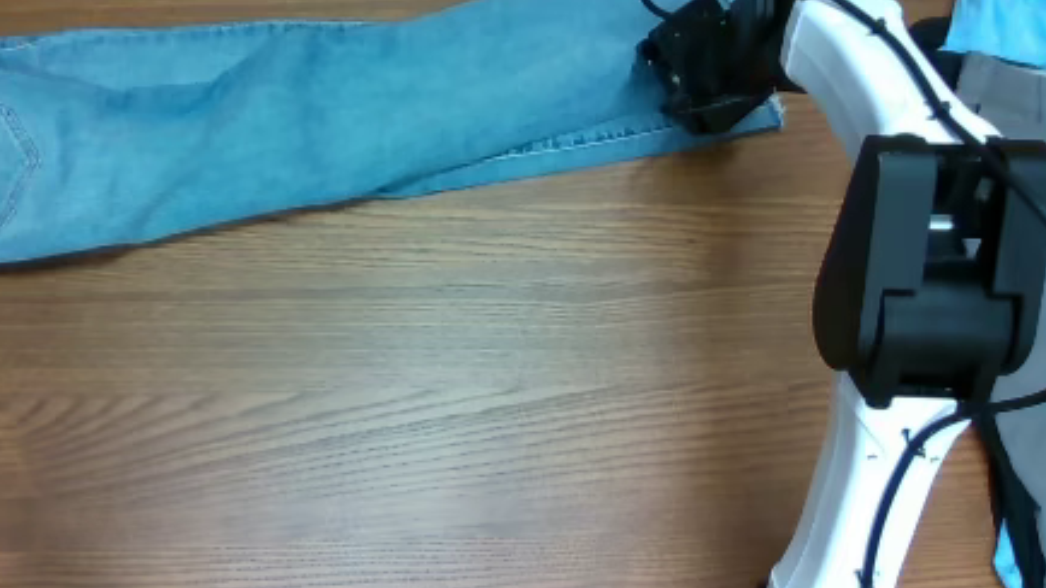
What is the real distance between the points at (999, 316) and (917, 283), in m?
0.047
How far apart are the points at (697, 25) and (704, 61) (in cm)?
4.9
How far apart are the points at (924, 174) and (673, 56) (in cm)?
36.6
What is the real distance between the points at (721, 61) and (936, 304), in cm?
33.7
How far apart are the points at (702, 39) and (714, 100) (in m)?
0.054
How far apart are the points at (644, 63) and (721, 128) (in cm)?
8.3
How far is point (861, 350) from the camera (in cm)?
55.8
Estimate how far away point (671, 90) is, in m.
0.905
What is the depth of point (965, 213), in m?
0.580
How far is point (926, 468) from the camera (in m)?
0.601
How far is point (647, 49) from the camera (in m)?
0.910
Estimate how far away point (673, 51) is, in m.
0.886
